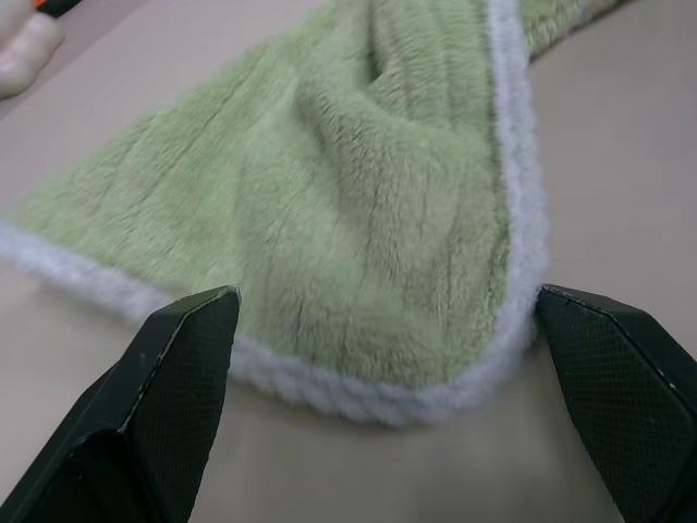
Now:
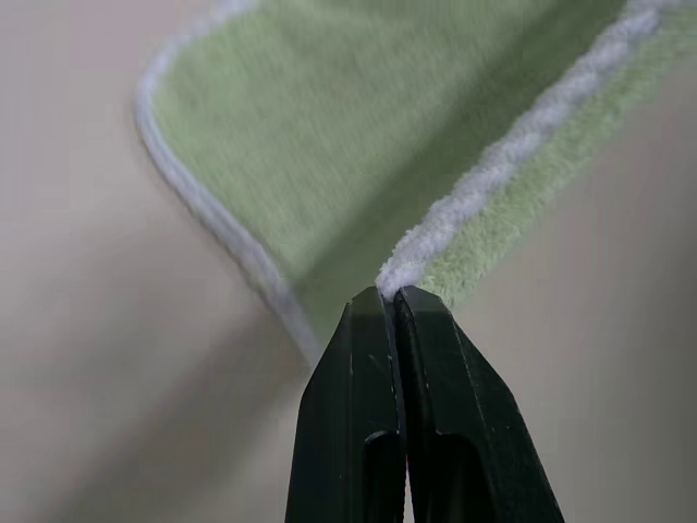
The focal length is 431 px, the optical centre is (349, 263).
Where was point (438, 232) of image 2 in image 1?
moved
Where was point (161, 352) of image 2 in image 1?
out of view
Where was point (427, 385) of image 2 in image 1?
on the gripper
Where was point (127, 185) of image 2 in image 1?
out of view
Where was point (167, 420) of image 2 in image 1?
out of view
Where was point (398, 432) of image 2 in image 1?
on the gripper
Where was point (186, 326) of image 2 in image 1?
out of view
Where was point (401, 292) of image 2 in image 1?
on the gripper
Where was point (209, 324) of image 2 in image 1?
out of view
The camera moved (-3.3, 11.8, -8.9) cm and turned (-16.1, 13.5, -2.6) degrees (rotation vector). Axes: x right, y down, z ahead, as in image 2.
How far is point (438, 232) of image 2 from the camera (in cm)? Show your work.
Match in image 1: it moved, so can't triangulate
Depth ≈ 10.8 cm
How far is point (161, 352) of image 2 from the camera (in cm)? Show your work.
Match in image 1: out of view, so can't triangulate
Depth ≈ 15.8 cm
